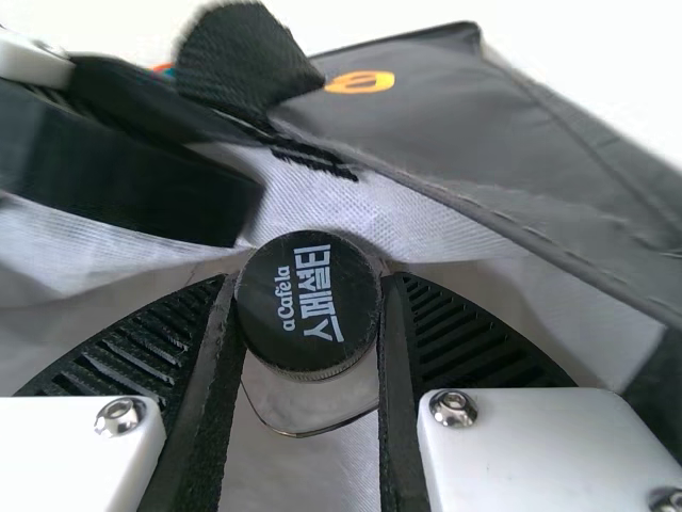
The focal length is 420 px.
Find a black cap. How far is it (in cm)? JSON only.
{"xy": [309, 290], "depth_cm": 10.6}
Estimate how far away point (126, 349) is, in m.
0.083
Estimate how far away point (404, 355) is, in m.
0.084
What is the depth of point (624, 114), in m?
0.305
